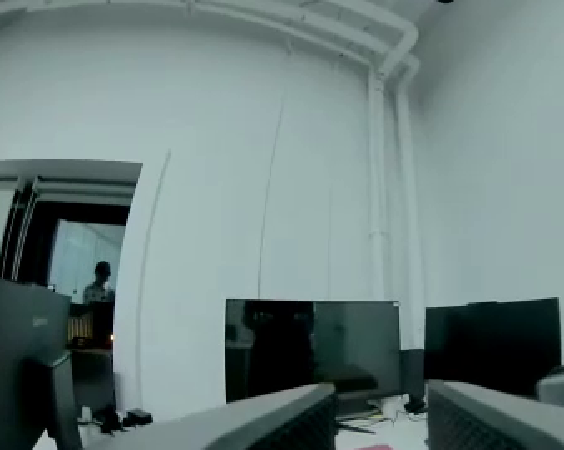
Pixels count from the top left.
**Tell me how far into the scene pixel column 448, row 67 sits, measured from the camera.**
1444 mm

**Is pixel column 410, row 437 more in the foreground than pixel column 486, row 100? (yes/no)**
Yes

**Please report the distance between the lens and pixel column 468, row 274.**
1002 mm

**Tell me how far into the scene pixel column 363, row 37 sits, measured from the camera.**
1395 mm

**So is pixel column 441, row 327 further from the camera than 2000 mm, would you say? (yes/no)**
No

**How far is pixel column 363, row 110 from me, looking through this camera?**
1537 mm

